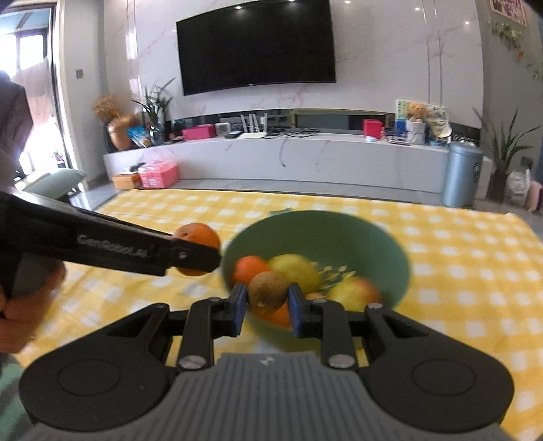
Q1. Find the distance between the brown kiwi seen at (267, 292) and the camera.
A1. About 14 cm

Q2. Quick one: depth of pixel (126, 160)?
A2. About 211 cm

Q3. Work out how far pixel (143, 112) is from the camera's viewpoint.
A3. About 204 cm

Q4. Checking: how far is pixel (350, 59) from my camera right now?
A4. About 142 cm

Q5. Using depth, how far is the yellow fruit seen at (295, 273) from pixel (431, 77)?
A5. About 191 cm

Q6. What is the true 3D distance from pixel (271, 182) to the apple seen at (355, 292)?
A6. About 159 cm

